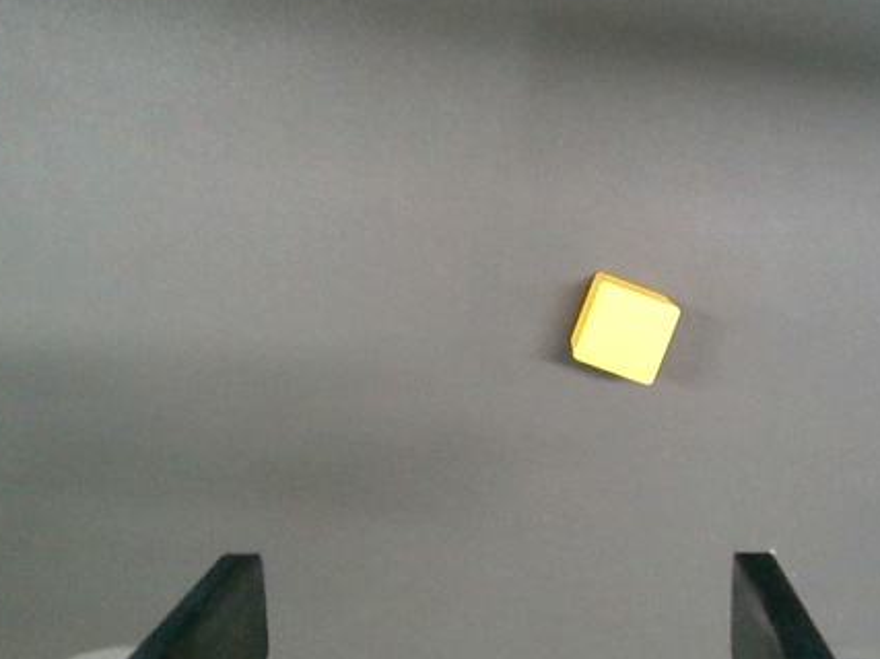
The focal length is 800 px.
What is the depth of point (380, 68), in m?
0.497
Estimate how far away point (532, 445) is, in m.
0.529
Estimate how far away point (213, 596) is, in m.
0.132
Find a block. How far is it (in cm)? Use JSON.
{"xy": [625, 332], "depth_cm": 46.6}
